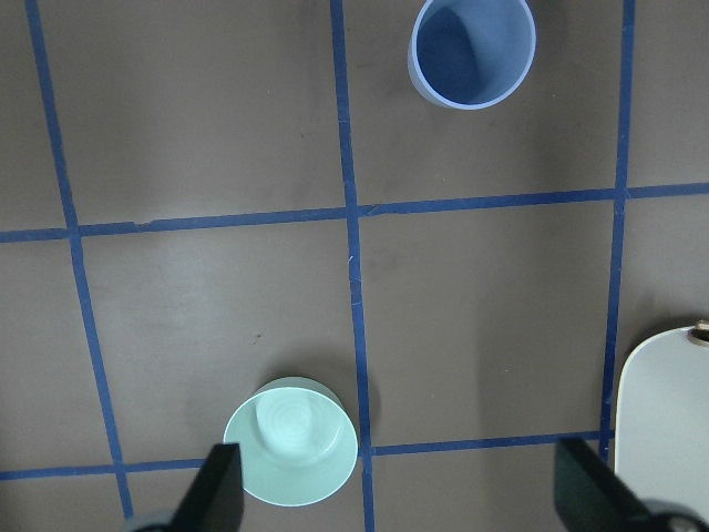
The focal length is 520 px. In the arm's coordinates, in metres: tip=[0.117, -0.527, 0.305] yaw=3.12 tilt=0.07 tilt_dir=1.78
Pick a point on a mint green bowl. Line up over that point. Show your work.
Mint green bowl: at (294, 432)
Where the gripper would land: (365, 270)
Gap right in the image ≈ -0.071 m
Gap up in the image ≈ -0.160 m
Image right, in the arm's axes = (cos(yaw), sin(yaw)) = (cos(3.12), sin(3.12)) = (-1.000, 0.022)
Image up, in the arm's axes = (-sin(yaw), cos(yaw)) = (-0.022, -1.000)
Move = gap right × image right + gap up × image up = -0.071 × (-1.000, 0.022) + (-0.160) × (-0.022, -1.000) = (0.075, 0.158) m
Target = tip + move = (0.117, -0.527) + (0.075, 0.158) = (0.192, -0.369) m
Distance to move = √(0.075² + 0.158²) = 0.175 m
Already lined up (within 0.02 m)? 0.175 ≥ 0.02, so no
